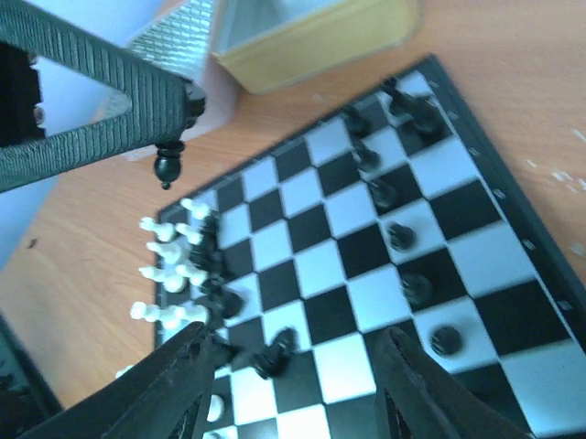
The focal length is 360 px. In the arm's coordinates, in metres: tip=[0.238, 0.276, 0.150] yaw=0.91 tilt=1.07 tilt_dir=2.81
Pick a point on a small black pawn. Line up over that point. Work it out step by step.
Small black pawn: pixel (446, 342)
Spot straight below the gripper: (416, 372)
Error right in the image ≈ 0.018 m
Error up in the image ≈ 0.013 m
Image right, in the arm's axes = (cos(yaw), sin(yaw)) = (cos(0.91), sin(0.91)) = (0.614, 0.790)
Image up, in the arm's axes = (-sin(yaw), cos(yaw)) = (-0.790, 0.614)
Move = error right * image right + error up * image up = 0.018 * (0.614, 0.790) + 0.013 * (-0.790, 0.614) = (0.001, 0.022) m
New position = tip + move = (0.238, 0.276) + (0.001, 0.022) = (0.239, 0.298) m
Length of the move = sqrt(0.001^2 + 0.022^2) = 0.022 m
Lined up before moving (within 0.02 m)? 0.022 >= 0.02, so no
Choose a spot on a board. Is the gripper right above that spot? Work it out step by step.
Board: pixel (316, 269)
Spot straight below the gripper: (416, 372)
Error right in the image ≈ -0.055 m
Error up in the image ≈ 0.066 m
Image right, in the arm's axes = (cos(yaw), sin(yaw)) = (cos(0.91), sin(0.91)) = (0.614, 0.790)
Image up, in the arm's axes = (-sin(yaw), cos(yaw)) = (-0.790, 0.614)
Move = error right * image right + error up * image up = -0.055 * (0.614, 0.790) + 0.066 * (-0.790, 0.614) = (-0.086, -0.003) m
New position = tip + move = (0.238, 0.276) + (-0.086, -0.003) = (0.152, 0.273) m
Length of the move = sqrt((-0.086)^2 + (-0.003)^2) = 0.086 m
Lined up (within 0.02 m)? 0.086 >= 0.02, so no
